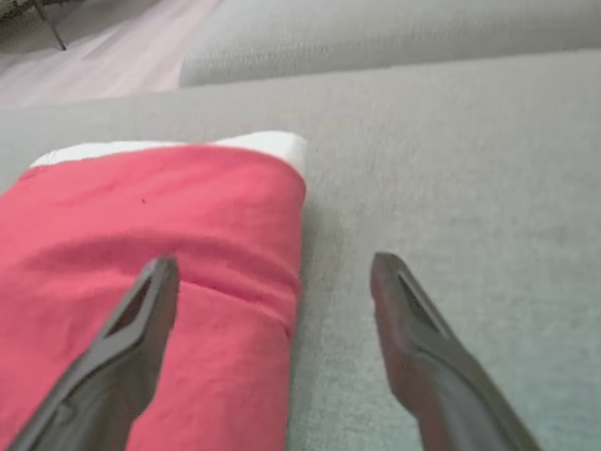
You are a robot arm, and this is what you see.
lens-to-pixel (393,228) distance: 20 cm
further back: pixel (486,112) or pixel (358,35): Pixel (358,35)
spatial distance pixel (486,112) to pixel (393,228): 10 cm
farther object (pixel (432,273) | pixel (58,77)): Pixel (58,77)
